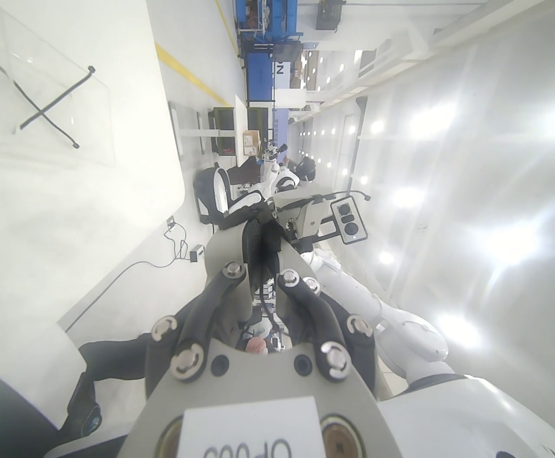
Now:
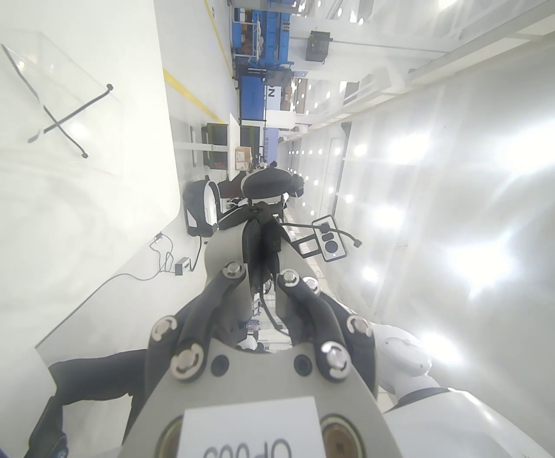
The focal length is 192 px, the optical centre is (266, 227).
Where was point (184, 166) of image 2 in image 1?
[193, 154]
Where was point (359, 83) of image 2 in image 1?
[376, 51]
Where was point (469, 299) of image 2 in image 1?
[492, 280]
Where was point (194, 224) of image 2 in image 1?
[206, 212]
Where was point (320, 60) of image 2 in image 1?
[332, 28]
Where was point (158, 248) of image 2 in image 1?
[173, 236]
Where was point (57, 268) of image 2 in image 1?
[59, 259]
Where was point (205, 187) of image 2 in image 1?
[214, 174]
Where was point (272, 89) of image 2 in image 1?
[281, 65]
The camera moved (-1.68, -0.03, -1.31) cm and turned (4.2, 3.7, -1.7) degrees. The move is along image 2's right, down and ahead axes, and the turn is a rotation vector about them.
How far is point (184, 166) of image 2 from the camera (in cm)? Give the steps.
Same point in image 1: (193, 154)
Lens distortion: small
Without the rotation = (193, 154) rotated by (-4.2, -3.7, 1.7) degrees = (183, 166)
Parallax in x = 183 − 184 = -1 px, too small to triangulate
Depth by eye ≈ 219.8 cm
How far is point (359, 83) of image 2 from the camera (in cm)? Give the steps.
Same point in image 1: (376, 51)
Lens distortion: small
Without the rotation = (376, 51) rotated by (-4.2, -3.7, 1.7) degrees = (359, 83)
Parallax in x = 359 − 359 = 0 px, too small to triangulate
Depth by eye ≈ 513.4 cm
